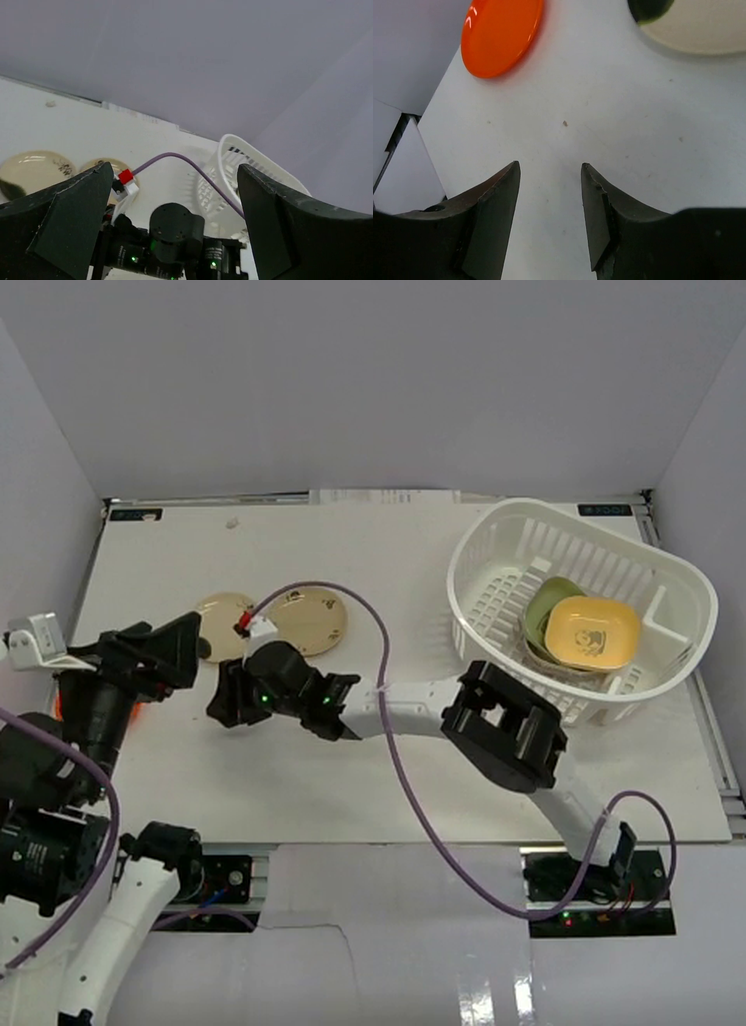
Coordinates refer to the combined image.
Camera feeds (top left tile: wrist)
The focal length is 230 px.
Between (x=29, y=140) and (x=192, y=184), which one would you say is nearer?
(x=29, y=140)

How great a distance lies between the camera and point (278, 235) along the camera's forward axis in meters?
0.086

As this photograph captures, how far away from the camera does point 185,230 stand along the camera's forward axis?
0.904 feet

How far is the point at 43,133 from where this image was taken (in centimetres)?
57.4

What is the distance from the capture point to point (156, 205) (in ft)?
2.020

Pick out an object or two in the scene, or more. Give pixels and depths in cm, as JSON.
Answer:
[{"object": "bin", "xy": [221, 169], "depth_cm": 60.2}]

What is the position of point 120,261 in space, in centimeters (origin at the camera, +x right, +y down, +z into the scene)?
(-8.4, 16.3, 31.2)

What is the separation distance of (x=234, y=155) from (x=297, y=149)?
31.7 cm

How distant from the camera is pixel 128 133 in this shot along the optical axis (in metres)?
0.749

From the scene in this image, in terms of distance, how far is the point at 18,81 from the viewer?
2.158 feet

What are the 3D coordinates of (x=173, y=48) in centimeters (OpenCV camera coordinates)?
(-2.9, -29.6, 71.8)

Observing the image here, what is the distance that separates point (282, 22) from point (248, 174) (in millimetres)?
778

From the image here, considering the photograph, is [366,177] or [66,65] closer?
[66,65]

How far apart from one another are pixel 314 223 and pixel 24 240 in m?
0.085

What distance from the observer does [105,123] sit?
2.375 feet

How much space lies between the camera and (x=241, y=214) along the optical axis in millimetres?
558

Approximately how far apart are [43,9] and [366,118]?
1023mm
